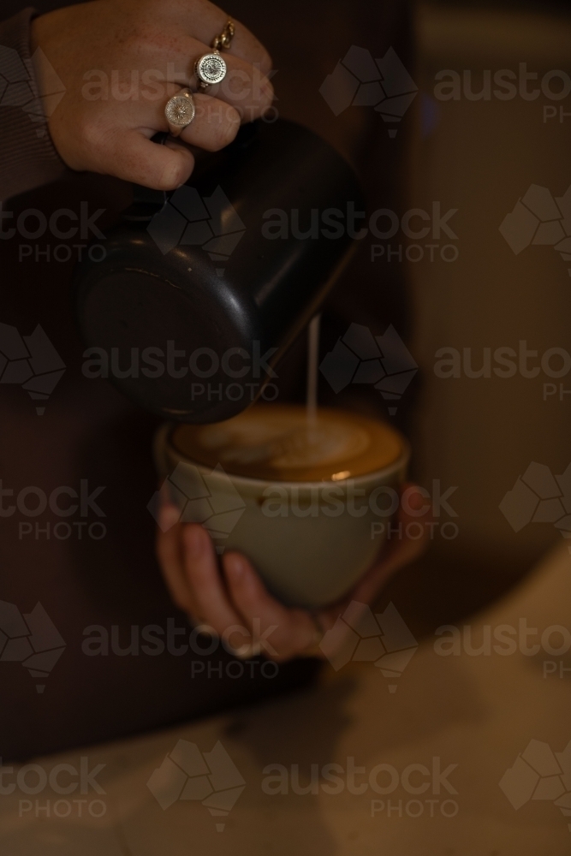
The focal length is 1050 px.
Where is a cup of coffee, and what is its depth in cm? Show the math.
Location: (290, 493)
Opposite edges: (155, 455), (391, 519)
Size in pixels = sqrt((391 - 155)^2 + (519 - 455)^2) = 245 px
Real size: about 10.6 cm
Depth = focal length * real size / size in pixels = 1050 * 10.6 / 245 = 45.4 cm
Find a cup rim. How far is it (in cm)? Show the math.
Location: (298, 484)
Opposite edges: (168, 453), (404, 466)
Size in pixels = sqrt((404 - 168)^2 + (466 - 453)^2) = 236 px
Real size: about 10.1 cm
Depth = focal length * real size / size in pixels = 1050 * 10.1 / 236 = 44.9 cm
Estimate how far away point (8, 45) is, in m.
0.39
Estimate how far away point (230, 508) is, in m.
0.44
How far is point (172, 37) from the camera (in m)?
0.38
